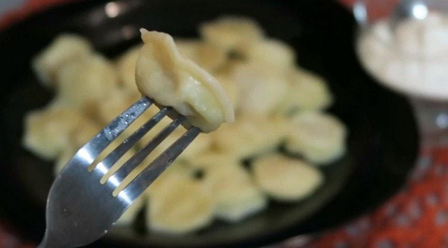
viewer distance to the fork tine at 157,166:
33 cm
point-to-point distance the pile of dumplings at 214,153–the fork tine at 157,166:
17 cm
estimated depth of the pile of dumplings:
50 cm
the dumpling at 181,82-to-surface at 301,116 depth gap:
20 cm
camera proximity the surface at 264,180 vs the surface at 441,59:
The surface at 264,180
3D distance between the surface at 301,116 and the dumpling at 181,82:
21 cm
